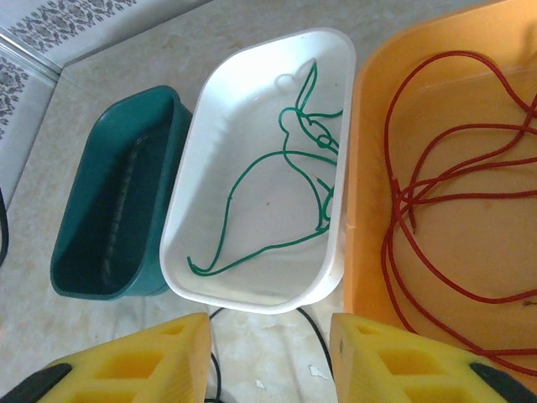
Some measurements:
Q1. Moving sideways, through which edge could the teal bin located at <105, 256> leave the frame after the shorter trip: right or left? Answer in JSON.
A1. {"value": "left"}

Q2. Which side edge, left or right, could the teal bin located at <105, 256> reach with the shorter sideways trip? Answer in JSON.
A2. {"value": "left"}

